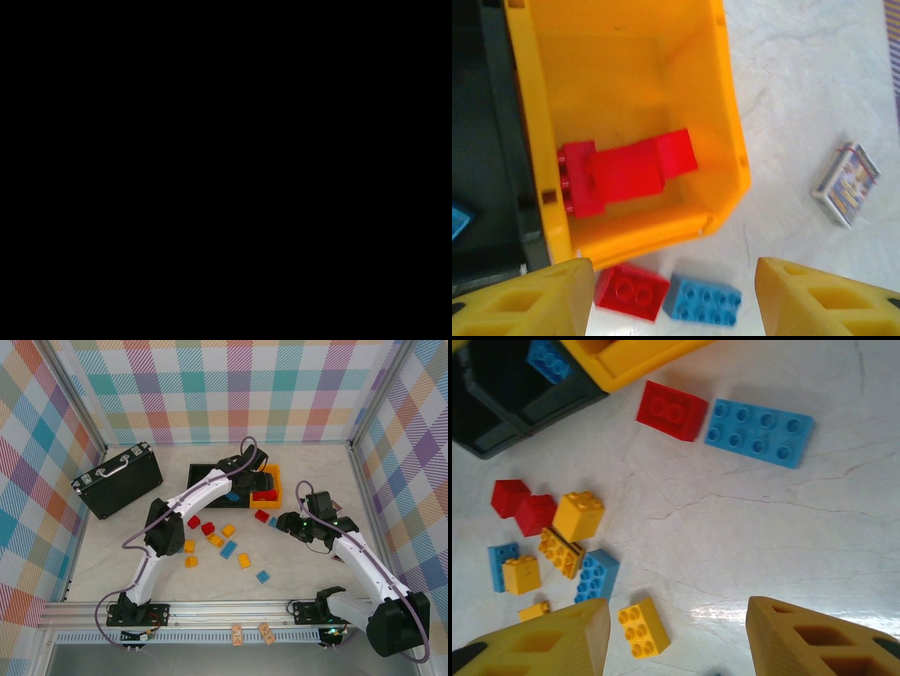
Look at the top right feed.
Query: sideways offset the orange-yellow rectangular plastic bin at x=730, y=119 vs gripper
[mm]
Result: 36 mm right
Query: To center the gripper's aim on the orange-yellow rectangular plastic bin at x=730, y=119, which vertical direction in the camera picture?
Result: up
